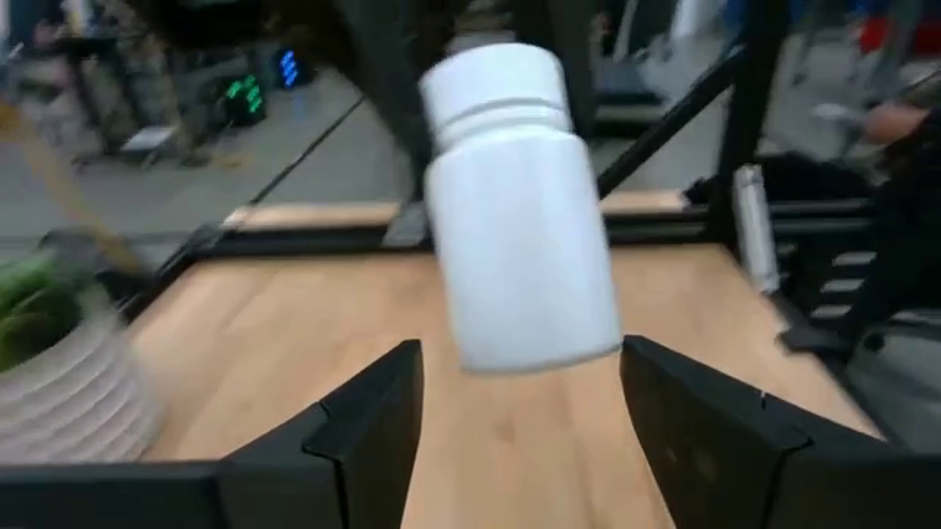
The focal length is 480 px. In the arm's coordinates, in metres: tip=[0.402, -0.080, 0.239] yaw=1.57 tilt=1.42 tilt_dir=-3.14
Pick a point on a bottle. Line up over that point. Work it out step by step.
Bottle: at (522, 207)
Where the gripper would land: (518, 352)
Offset right in the picture ≈ 0.001 m
Offset up in the picture ≈ 0.005 m
Picture right, in the arm's axes = (cos(yaw), sin(yaw)) = (cos(1.57), sin(1.57)) = (0.001, 1.000)
Picture up, in the arm's axes = (-sin(yaw), cos(yaw)) = (-1.000, 0.001)
Move = offset right * picture right + offset up * picture up = 0.001 * (0.001, 1.000) + 0.005 * (-1.000, 0.001) = (-0.005, 0.001) m
New position = tip + move = (0.402, -0.080) + (-0.005, 0.001) = (0.397, -0.079) m
Length of the move = sqrt((-0.005)^2 + 0.001^2) = 0.005 m
Lined up before moving (within 0.02 m)? 0.005 < 0.02, so yes
